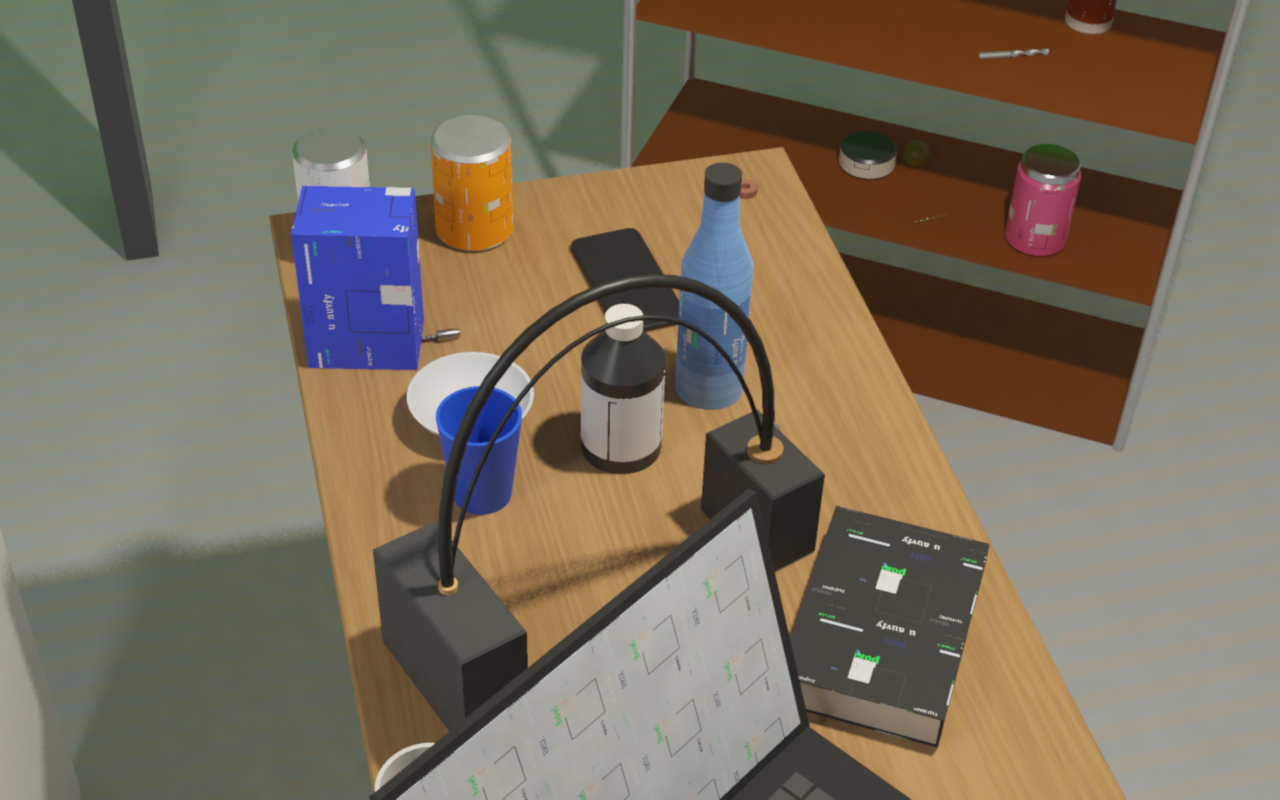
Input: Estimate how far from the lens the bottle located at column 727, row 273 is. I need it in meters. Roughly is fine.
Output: roughly 1.5 m
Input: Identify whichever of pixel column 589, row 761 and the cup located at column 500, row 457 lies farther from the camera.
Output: the cup located at column 500, row 457
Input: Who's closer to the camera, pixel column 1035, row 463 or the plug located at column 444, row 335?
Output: the plug located at column 444, row 335
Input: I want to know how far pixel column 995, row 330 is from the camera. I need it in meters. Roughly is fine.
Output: roughly 3.0 m
